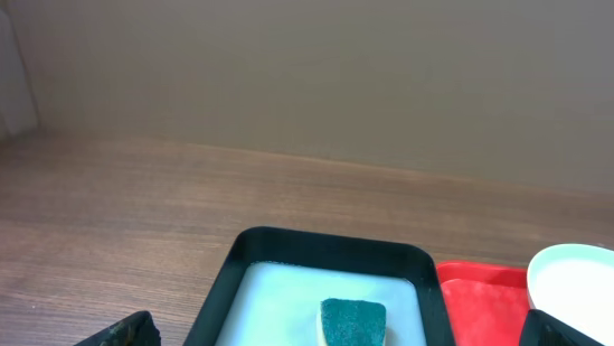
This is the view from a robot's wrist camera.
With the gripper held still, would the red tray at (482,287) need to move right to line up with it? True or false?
false
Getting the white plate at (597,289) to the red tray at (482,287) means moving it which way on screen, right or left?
left
